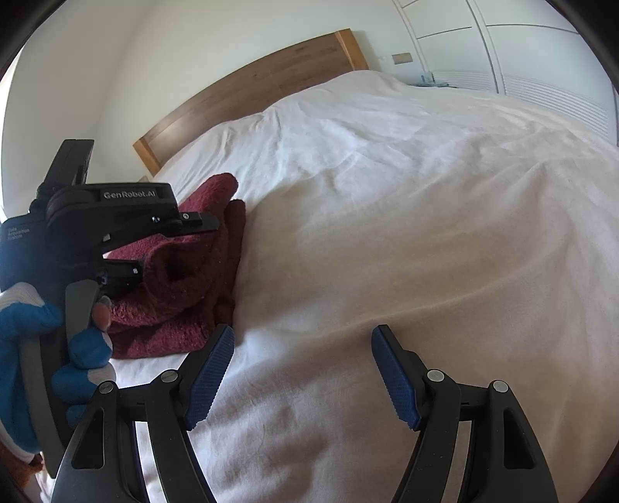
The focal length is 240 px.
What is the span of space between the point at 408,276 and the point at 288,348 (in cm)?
9.0

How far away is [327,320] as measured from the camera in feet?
0.498

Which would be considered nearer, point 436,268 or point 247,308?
point 436,268

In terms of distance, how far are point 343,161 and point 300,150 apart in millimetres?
201

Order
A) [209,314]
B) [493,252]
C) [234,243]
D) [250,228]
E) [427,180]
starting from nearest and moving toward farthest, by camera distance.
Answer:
[493,252]
[209,314]
[427,180]
[234,243]
[250,228]

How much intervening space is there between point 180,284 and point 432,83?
6.726 ft

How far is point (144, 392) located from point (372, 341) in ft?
0.338

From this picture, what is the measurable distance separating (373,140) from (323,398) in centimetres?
38.6

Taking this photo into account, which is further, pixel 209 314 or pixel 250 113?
pixel 250 113

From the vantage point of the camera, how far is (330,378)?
0.411 feet

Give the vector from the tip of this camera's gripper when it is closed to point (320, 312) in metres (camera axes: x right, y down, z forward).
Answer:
(0.009, -0.006, 0.030)

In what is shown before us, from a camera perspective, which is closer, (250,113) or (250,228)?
(250,228)

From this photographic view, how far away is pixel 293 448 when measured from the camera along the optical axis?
10.3cm

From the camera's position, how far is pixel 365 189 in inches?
9.66

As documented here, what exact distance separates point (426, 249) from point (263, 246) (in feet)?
0.534

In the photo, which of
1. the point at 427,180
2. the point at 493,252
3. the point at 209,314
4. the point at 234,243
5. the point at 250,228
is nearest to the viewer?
the point at 493,252

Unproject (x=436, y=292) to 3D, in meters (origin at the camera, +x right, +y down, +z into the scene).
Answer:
(0.079, 0.016, 0.129)

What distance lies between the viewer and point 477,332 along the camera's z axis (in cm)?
10.2

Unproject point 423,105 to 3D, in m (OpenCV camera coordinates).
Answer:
(0.286, -0.389, 0.434)

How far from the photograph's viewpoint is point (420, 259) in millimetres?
151

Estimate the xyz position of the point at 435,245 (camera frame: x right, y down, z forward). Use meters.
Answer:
(0.092, -0.014, 0.153)

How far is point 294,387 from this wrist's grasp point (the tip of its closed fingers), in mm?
37

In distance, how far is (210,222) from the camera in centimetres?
22.2

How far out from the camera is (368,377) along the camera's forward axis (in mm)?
117

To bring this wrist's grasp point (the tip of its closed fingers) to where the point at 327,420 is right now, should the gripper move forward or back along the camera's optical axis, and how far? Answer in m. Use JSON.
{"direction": "back", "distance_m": 0.020}

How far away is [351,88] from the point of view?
0.920m

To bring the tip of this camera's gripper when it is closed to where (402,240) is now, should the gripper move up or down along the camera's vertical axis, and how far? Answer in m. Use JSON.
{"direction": "up", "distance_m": 0.056}
